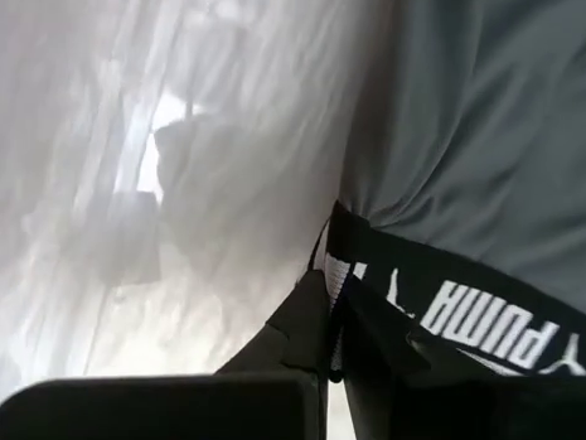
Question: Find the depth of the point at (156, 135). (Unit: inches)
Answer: 6.0 in

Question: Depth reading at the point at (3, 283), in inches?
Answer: 5.9 in

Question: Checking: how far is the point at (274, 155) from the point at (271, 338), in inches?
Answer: 4.0 in

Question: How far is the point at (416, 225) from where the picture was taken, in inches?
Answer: 6.5 in

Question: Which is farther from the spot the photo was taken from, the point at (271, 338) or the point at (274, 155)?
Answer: the point at (274, 155)

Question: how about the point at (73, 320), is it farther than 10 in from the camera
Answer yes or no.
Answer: no

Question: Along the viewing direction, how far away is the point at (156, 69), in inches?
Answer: 5.8 in

